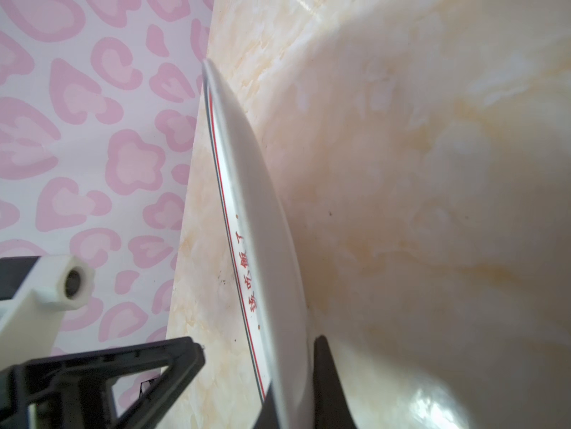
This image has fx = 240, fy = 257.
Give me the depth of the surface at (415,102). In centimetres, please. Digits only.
11.0
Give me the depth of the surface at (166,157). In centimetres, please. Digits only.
41.0
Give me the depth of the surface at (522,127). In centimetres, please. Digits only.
7.9
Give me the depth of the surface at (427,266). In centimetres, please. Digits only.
10.0
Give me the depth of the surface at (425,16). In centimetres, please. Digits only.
11.0
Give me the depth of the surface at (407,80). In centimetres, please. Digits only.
11.4
